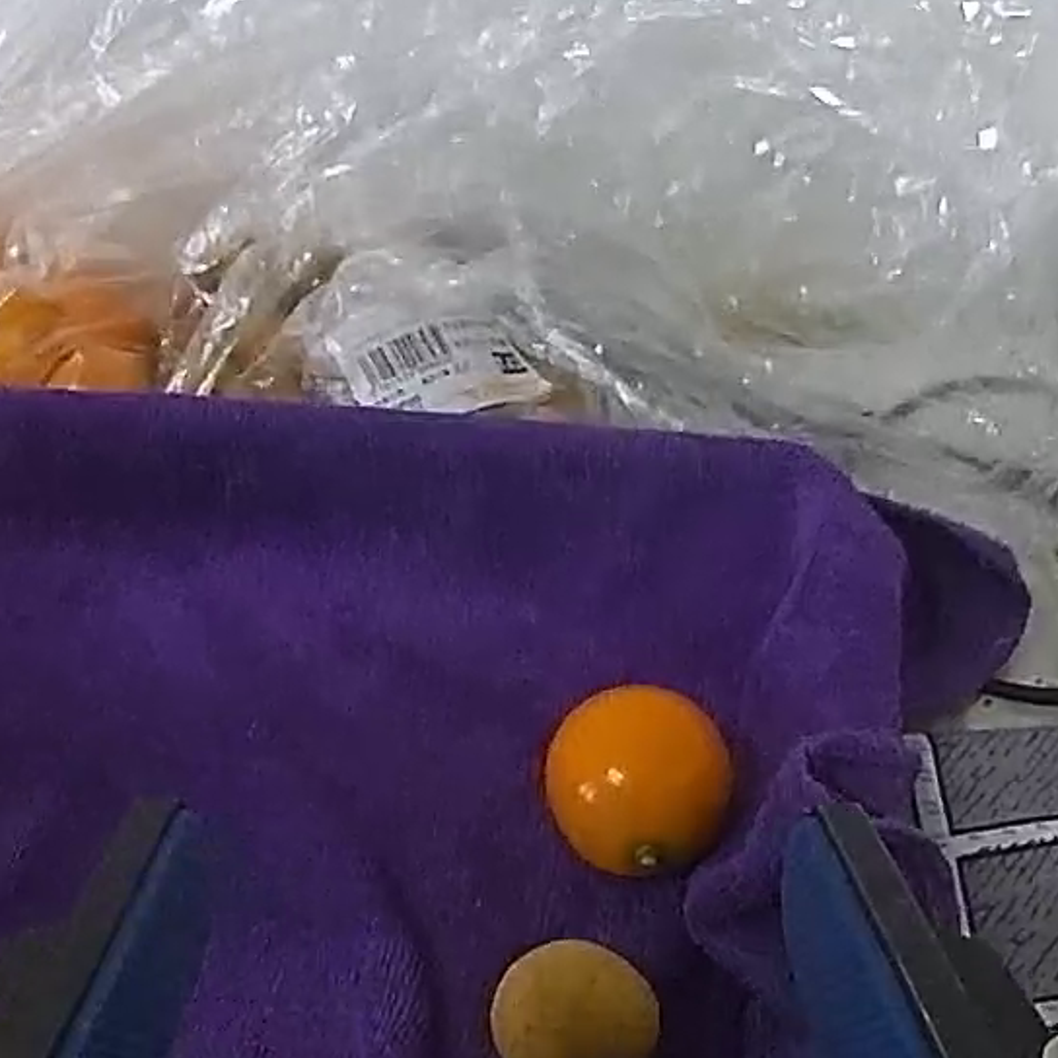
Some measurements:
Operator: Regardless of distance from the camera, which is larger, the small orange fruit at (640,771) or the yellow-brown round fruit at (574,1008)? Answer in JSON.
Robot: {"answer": "small orange fruit"}
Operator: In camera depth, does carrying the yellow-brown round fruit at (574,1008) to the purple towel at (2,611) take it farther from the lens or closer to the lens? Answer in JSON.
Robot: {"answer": "farther"}
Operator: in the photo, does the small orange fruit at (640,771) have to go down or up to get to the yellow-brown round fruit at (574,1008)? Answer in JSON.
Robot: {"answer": "down"}
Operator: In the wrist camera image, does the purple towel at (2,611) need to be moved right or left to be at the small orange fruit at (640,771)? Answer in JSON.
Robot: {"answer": "right"}
